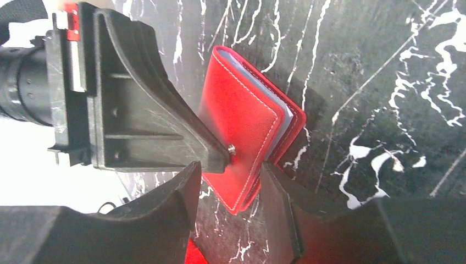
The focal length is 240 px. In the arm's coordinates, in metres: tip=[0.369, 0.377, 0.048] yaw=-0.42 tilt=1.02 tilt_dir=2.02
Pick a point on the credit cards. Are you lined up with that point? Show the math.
Credit cards: pixel (286, 114)
Where the gripper would land if lowered straight down: (244, 160)
Gap right in the picture ≈ 0.028 m
Gap up in the picture ≈ 0.035 m
Picture right, in the arm's axes = (cos(yaw), sin(yaw)) = (cos(-0.42), sin(-0.42)) = (0.913, -0.408)
Picture up, in the arm's axes = (-sin(yaw), cos(yaw)) = (0.408, 0.913)
Move = gap right · picture right + gap up · picture up = 0.028 · (0.913, -0.408) + 0.035 · (0.408, 0.913) = (0.040, 0.021) m
Target = tip + move = (0.369, 0.377) + (0.040, 0.021) = (0.409, 0.398) m
Length of the move = √(0.040² + 0.021²) = 0.045 m
Lined up (within 0.02 m)? 0.045 ≥ 0.02, so no
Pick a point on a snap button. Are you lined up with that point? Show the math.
Snap button: pixel (231, 149)
Where the gripper would land if lowered straight down: (244, 160)
Gap right in the picture ≈ -0.012 m
Gap up in the picture ≈ 0.005 m
Picture right, in the arm's axes = (cos(yaw), sin(yaw)) = (cos(-0.42), sin(-0.42)) = (0.913, -0.408)
Picture up, in the arm's axes = (-sin(yaw), cos(yaw)) = (0.408, 0.913)
Move = gap right · picture right + gap up · picture up = -0.012 · (0.913, -0.408) + 0.005 · (0.408, 0.913) = (-0.009, 0.009) m
Target = tip + move = (0.369, 0.377) + (-0.009, 0.009) = (0.360, 0.386) m
Length of the move = √((-0.009)² + 0.009²) = 0.013 m
Lined up (within 0.02 m)? 0.013 < 0.02, so yes
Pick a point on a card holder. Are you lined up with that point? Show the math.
Card holder: pixel (247, 121)
Where the gripper would land if lowered straight down: (244, 160)
Gap right in the picture ≈ 0.003 m
Gap up in the picture ≈ 0.027 m
Picture right, in the arm's axes = (cos(yaw), sin(yaw)) = (cos(-0.42), sin(-0.42)) = (0.913, -0.408)
Picture up, in the arm's axes = (-sin(yaw), cos(yaw)) = (0.408, 0.913)
Move = gap right · picture right + gap up · picture up = 0.003 · (0.913, -0.408) + 0.027 · (0.408, 0.913) = (0.014, 0.023) m
Target = tip + move = (0.369, 0.377) + (0.014, 0.023) = (0.383, 0.400) m
Length of the move = √(0.014² + 0.023²) = 0.027 m
Lined up (within 0.02 m)? 0.027 ≥ 0.02, so no
